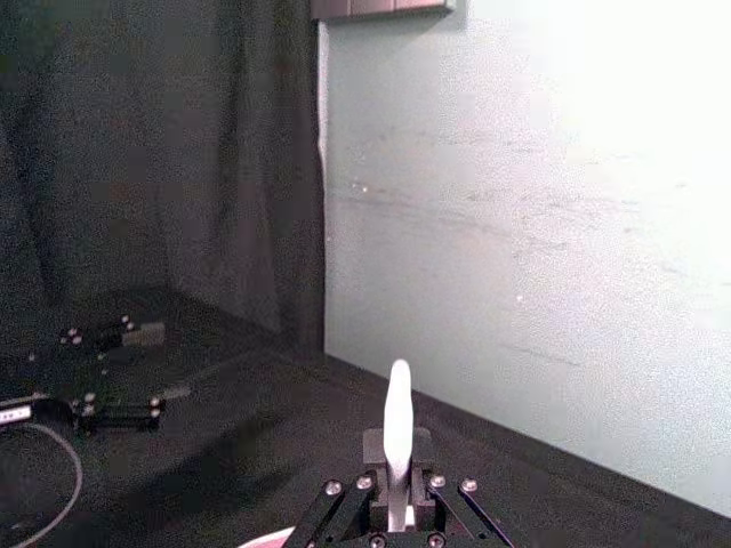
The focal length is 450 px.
### Pixel <194, 97> — depth? Use cm.
77.5 cm

### Is the gap between the camera and pixel <34, 231> smaller than 30 cm?
nope

### Distance, pixel <210, 260> to pixel <386, 83>? Use cm.
47.3 cm

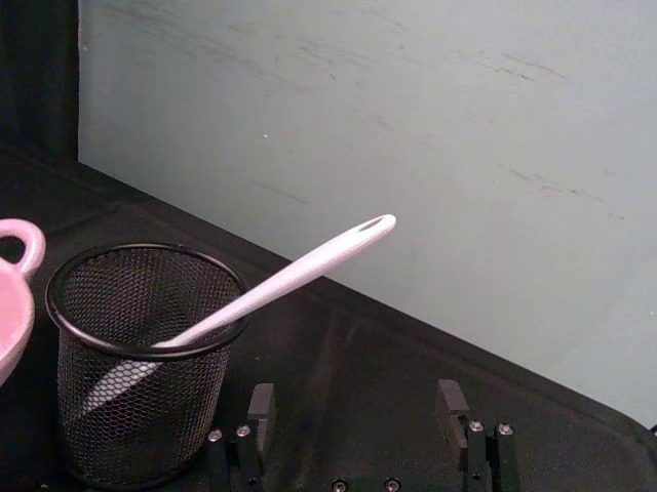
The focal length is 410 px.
### Pixel <44, 341> — depth? Use cm.
28.0 cm

### Is the gap between the camera and pixel <492, 236> smaller than 40 cm?
nope

### Distance, pixel <44, 341> to pixel <492, 236>? Use cm.
62.9 cm

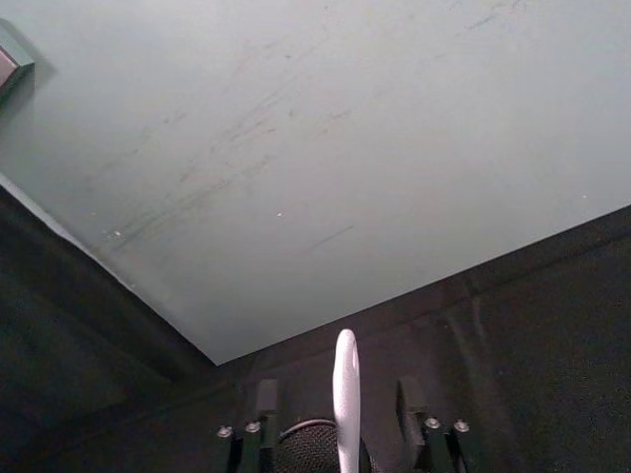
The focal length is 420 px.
### Pixel <315, 51> — depth? Use cm.
61.2 cm

### Is the gap between the camera and pixel <578, 96> smaller than 140 cm?
yep

### Distance, pixel <110, 238> to pixel <175, 314>? Use cm.
23.3 cm

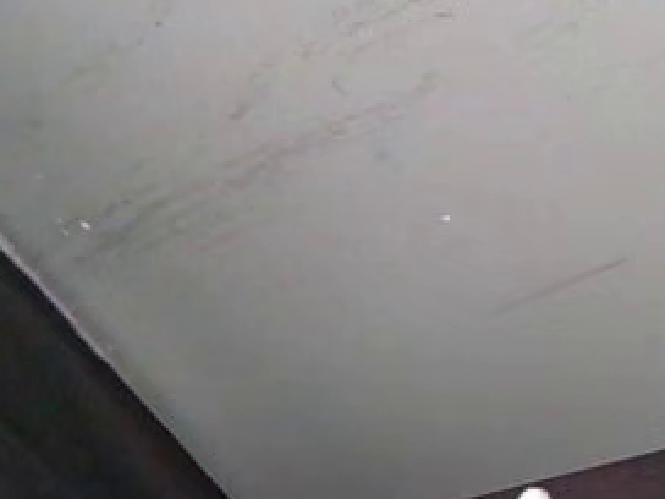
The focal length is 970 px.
### Pixel <235, 448> — depth? Use cm.
101.1 cm

### Is the gap between the camera and pixel <556, 355> smaller than 46 cm?
nope

### Distance, pixel <138, 397> to pixel <614, 353>? Use cm.
48.9 cm

